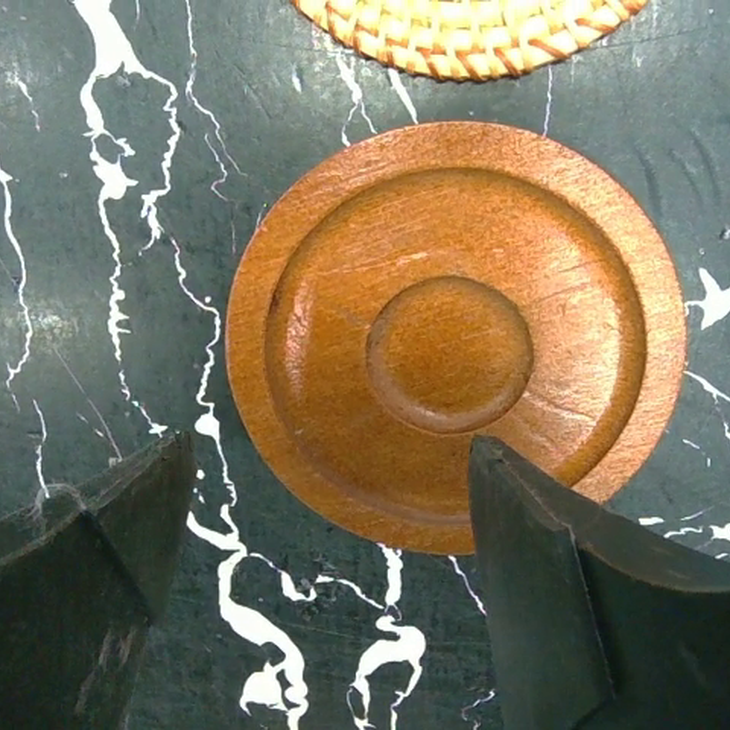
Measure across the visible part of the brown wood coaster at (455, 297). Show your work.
True span ≈ 10.8 cm
Edge pixels: (241, 415), (666, 250)
Apparent span = √((666 − 241)² + (415 − 250)²) = 456 px
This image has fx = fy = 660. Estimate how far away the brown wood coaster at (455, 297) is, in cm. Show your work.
Depth = focal length × true span ÷ apparent span = 660 × 10.8 ÷ 456 = 15.6 cm
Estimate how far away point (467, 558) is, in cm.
19.1
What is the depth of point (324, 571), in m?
0.198
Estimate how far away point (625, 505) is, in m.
0.179
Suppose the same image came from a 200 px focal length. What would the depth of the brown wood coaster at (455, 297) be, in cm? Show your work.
Depth = focal length × true span ÷ apparent span = 200 × 10.8 ÷ 456 = 4.7 cm
